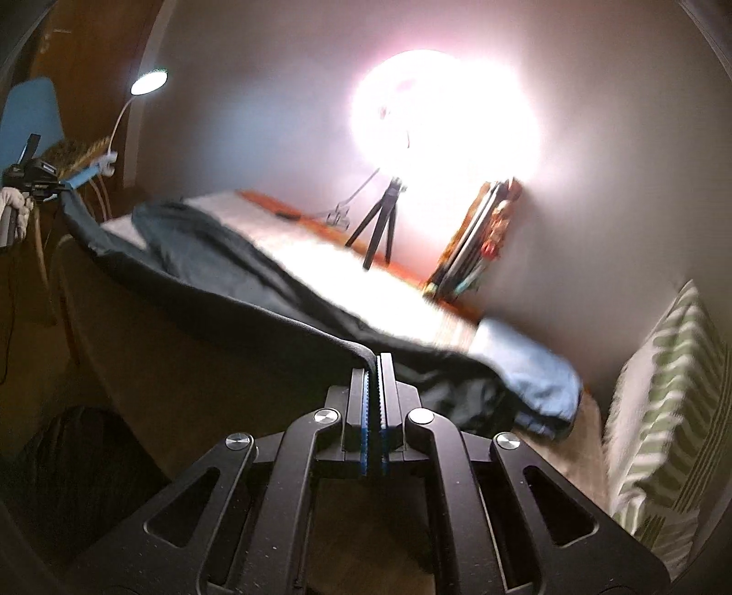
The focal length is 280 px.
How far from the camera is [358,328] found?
43.3cm

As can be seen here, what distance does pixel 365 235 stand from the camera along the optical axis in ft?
2.31

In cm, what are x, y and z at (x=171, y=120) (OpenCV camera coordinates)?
(-93.4, -83.0, 90.2)

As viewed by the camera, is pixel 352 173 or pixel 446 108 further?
pixel 352 173

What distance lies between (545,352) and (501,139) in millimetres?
493

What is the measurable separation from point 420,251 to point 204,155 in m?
0.92

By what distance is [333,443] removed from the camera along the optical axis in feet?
0.24

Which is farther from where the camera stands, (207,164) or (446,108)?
(207,164)

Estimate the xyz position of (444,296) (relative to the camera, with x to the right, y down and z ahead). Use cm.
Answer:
(17.8, 0.6, 62.6)

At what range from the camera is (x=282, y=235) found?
63.4 centimetres

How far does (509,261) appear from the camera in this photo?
603 millimetres

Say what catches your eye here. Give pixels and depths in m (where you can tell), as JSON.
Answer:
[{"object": "tripod", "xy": [379, 224], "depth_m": 0.616}, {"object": "bed", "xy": [402, 297], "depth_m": 0.601}, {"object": "blue folded cloth", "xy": [535, 366], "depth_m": 0.491}, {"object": "striped pillow", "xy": [663, 412]}]

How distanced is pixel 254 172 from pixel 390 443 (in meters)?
0.93

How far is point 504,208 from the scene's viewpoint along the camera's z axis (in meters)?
0.51

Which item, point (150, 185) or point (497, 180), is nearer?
point (497, 180)

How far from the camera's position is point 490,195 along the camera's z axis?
541mm

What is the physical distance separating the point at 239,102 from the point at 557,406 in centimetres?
120.5

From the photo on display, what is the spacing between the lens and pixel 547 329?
0.61 m
